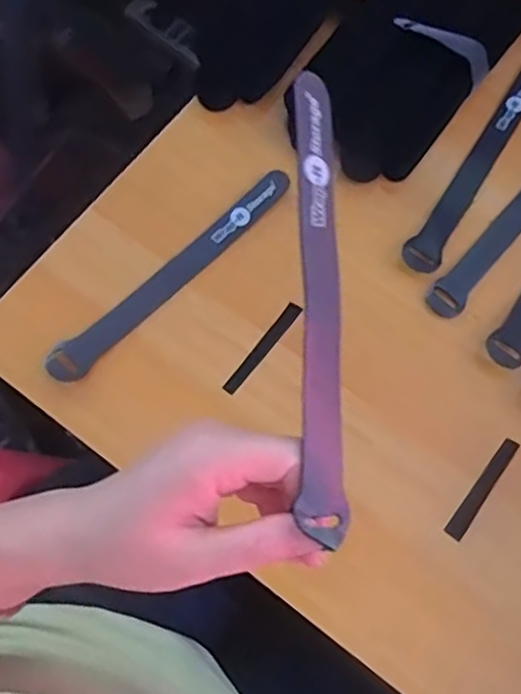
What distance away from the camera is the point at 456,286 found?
1.333 ft

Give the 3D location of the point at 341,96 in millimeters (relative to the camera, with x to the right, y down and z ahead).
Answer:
(59, -180, 442)

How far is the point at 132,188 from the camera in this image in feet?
1.436

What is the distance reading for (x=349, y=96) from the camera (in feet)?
1.441

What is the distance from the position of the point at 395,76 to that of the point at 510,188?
0.381 feet

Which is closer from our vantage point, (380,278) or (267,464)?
(267,464)

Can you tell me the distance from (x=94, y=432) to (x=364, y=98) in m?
0.294

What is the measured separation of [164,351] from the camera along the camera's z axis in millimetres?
402

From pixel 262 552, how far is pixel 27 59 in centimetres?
98.4

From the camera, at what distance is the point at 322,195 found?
264 mm

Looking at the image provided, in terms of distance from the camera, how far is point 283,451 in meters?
0.247

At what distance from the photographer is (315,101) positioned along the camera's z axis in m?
0.268

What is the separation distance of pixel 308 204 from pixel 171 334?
173 millimetres

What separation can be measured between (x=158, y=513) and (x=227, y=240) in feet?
0.730

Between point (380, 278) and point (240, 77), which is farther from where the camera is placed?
point (240, 77)

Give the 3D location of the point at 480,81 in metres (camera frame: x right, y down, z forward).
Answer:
(0.168, -0.203, 0.458)

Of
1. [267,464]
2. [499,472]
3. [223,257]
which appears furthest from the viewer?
[223,257]

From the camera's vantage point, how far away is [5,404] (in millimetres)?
863

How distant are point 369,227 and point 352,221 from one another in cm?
1.2

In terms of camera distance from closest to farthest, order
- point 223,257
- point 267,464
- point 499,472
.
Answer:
1. point 267,464
2. point 499,472
3. point 223,257

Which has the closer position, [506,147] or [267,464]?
[267,464]

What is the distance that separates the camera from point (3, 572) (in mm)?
266

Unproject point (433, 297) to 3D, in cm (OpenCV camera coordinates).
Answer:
(11.6, -3.3, 40.4)
